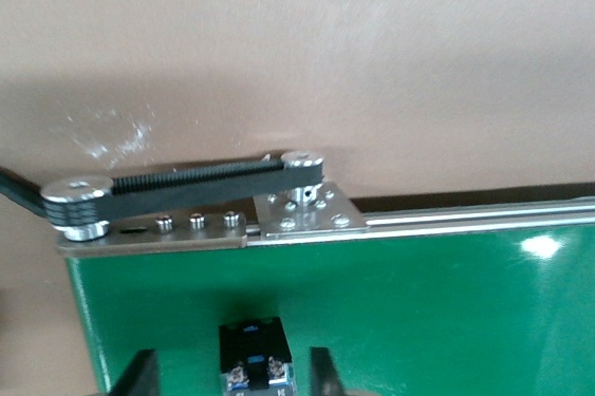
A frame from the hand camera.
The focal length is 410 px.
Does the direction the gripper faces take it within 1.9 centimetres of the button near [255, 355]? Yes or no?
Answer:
Yes
